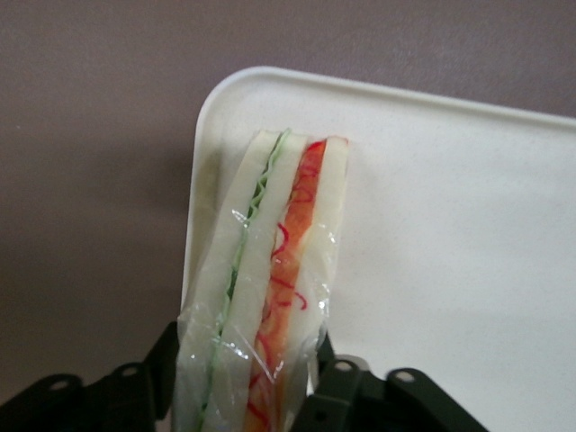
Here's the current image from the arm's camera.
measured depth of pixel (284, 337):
5.0 inches.
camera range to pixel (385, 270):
7.8 inches.
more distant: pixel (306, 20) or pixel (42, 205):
Pixel (42, 205).
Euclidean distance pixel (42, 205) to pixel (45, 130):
1.7 inches.
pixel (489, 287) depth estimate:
7.8 inches.
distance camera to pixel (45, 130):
7.7 inches.
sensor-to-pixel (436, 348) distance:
8.3 inches.
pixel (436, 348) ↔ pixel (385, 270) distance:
2.4 inches.
